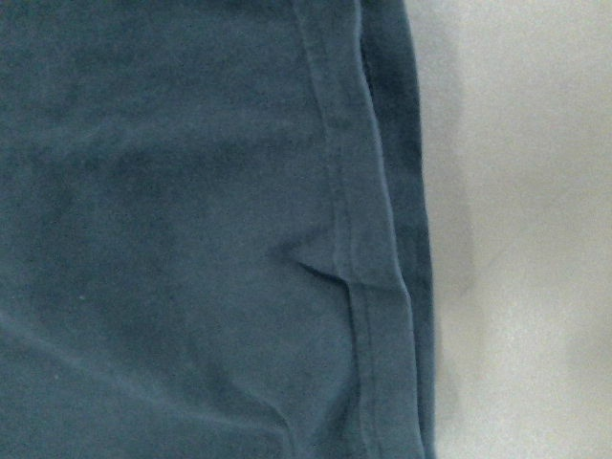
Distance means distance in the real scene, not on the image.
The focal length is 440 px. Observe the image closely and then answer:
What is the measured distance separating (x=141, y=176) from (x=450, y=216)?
11.3 cm

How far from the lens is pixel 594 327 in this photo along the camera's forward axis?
0.162 metres

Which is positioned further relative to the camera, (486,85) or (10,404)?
(10,404)

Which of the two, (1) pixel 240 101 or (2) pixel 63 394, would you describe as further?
(2) pixel 63 394

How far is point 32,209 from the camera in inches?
6.37

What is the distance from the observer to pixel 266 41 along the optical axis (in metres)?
0.152

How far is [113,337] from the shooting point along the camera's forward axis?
0.547ft

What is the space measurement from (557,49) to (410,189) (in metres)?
0.068

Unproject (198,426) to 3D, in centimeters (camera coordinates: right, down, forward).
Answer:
(-4.3, 7.9, 17.6)

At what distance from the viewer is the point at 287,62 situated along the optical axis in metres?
0.152

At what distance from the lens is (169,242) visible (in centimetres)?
16.3

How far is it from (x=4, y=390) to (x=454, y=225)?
18.9 cm

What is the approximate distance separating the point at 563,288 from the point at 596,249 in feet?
0.058

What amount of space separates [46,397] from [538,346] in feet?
0.634

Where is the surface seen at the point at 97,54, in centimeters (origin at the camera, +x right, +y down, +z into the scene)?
(-7.6, -6.3, 16.0)

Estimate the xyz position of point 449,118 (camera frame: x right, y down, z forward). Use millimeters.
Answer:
(50, -39, 156)

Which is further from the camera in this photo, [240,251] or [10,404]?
[10,404]

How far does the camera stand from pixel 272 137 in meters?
0.156

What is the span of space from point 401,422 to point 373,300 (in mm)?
48

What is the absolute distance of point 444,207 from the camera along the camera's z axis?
161mm

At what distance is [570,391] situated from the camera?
16.6 cm
